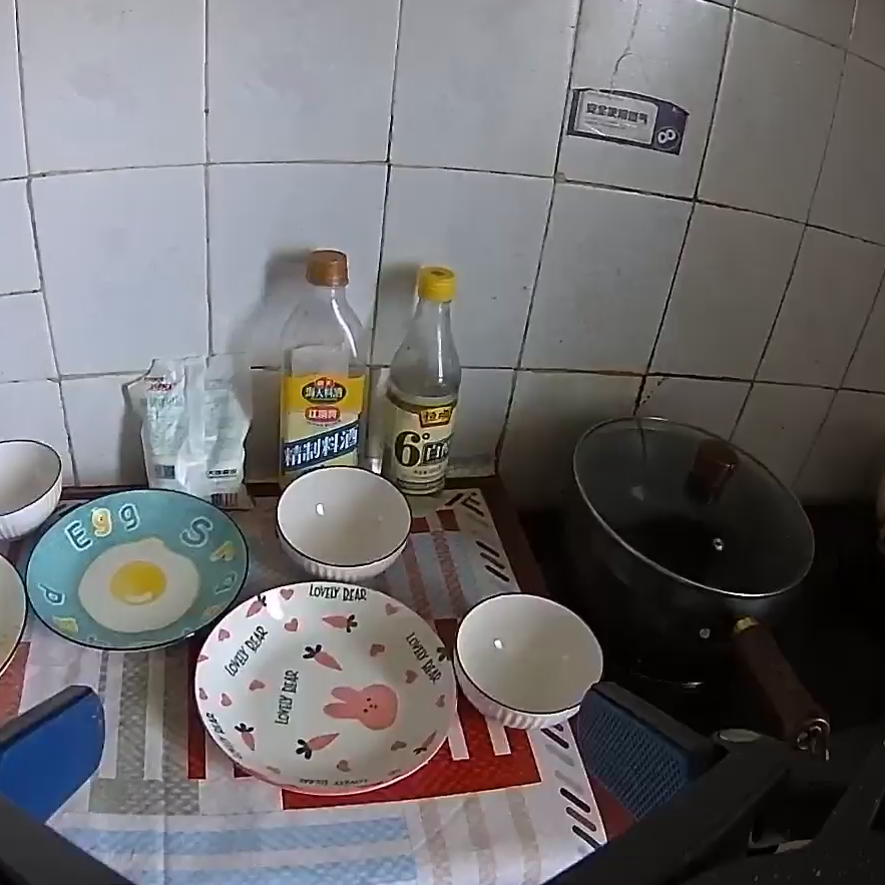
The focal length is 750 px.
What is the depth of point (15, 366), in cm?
65.9
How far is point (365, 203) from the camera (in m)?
0.598
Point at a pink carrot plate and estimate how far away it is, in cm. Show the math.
Position in the image: (326, 687)
Edges: (195, 688), (454, 688)
Apparent size = 454 - 195 = 259 px
Actual size ≈ 19.8 cm
Depth = focal length · actual size / apparent size = 750 · 19.8 / 259 = 57.3 cm
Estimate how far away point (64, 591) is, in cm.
63.7
